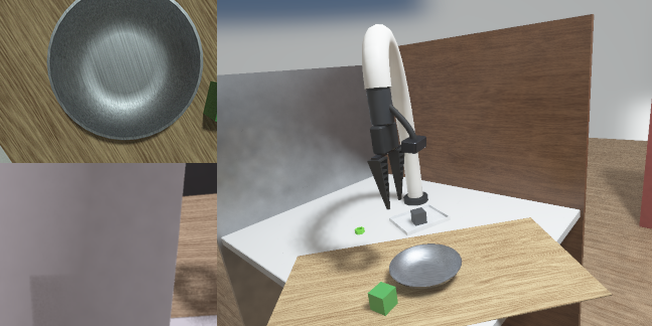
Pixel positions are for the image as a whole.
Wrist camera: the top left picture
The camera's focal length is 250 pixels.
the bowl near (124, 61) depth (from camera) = 29.6 centimetres.
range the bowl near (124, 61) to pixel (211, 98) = 10.9 centimetres.
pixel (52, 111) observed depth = 31.1 centimetres.
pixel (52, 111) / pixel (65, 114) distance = 1.6 centimetres.
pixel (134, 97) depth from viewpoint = 29.9 centimetres.
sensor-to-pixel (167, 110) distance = 28.1 centimetres.
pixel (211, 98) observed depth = 28.2 centimetres.
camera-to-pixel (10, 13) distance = 30.4 centimetres.
